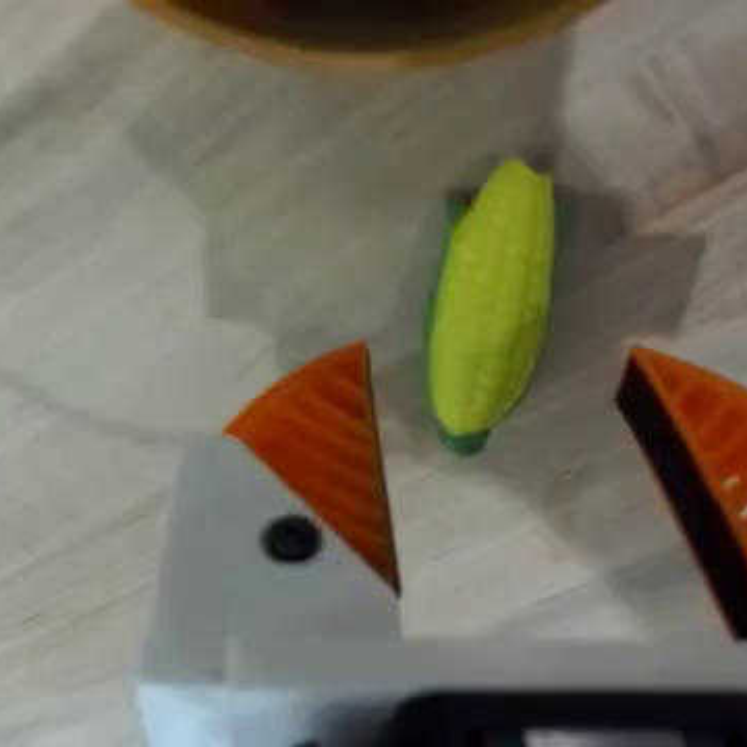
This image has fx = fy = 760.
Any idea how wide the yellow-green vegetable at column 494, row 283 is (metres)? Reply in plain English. To fit around the yellow-green vegetable at column 494, row 283, the fingers should spread 0.032 m.
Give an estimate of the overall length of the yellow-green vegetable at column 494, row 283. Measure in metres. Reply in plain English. Lengthwise, the yellow-green vegetable at column 494, row 283 comes in at around 0.089 m.
